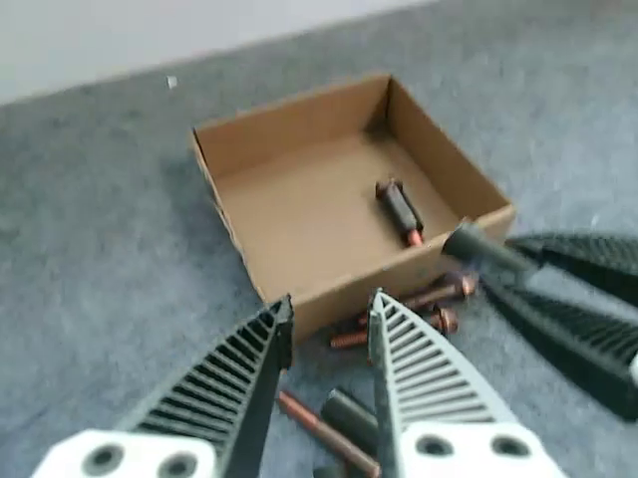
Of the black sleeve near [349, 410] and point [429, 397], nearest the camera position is point [429, 397].
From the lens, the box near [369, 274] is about 23.8 cm away.
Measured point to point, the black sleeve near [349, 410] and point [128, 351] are 13.7 cm apart.
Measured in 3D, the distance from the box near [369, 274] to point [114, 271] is 17.7 cm.
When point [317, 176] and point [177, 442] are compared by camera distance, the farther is point [317, 176].
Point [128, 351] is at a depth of 27.1 cm.
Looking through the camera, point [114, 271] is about 30.4 cm away.
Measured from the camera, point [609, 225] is 30.9 cm away.
